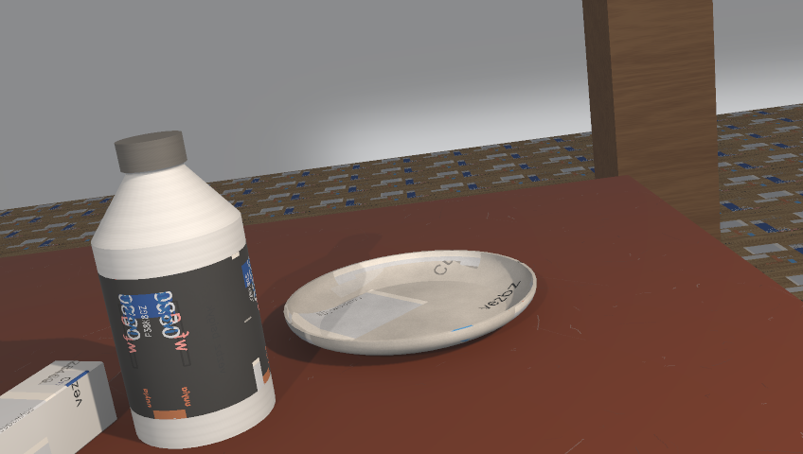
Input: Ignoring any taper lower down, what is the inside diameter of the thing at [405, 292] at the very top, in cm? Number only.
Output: 15
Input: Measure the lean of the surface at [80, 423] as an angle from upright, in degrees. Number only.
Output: 0
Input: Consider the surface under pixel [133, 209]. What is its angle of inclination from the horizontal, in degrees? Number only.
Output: 52
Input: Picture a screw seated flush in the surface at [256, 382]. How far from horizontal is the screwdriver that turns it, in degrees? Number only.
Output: 0
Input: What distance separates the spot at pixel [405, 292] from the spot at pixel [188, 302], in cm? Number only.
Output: 20
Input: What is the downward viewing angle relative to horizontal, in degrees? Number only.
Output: 15
